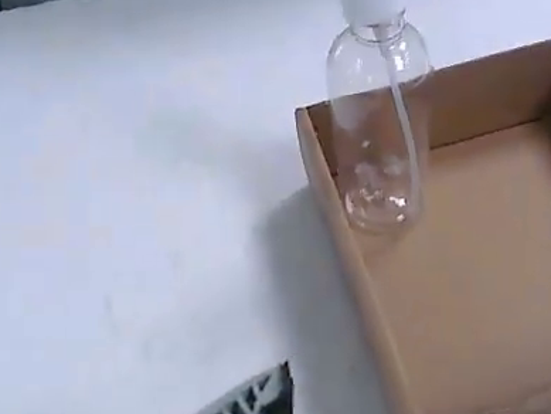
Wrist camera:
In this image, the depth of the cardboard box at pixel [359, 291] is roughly 0.243 meters.
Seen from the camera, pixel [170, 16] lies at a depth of 0.415 meters.
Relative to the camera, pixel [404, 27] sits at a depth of 0.246 meters.
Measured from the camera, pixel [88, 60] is 0.401 meters away.
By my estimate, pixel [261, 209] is 0.323 meters from the camera.
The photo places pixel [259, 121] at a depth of 0.357 meters.
